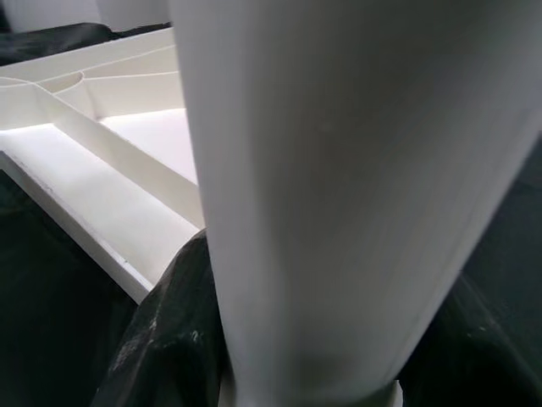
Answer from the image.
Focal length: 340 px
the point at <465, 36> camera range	0.04 meters
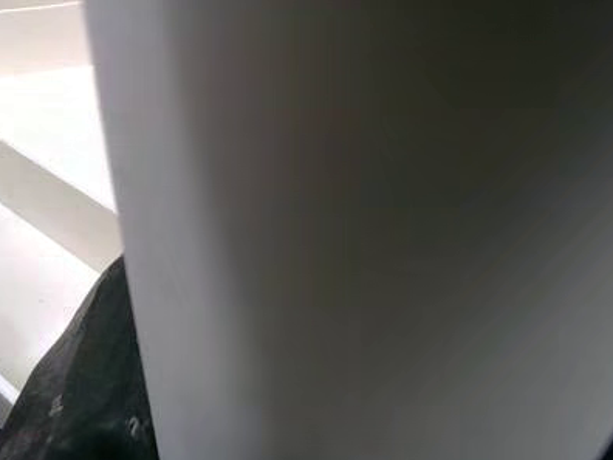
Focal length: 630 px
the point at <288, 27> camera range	0.05 meters
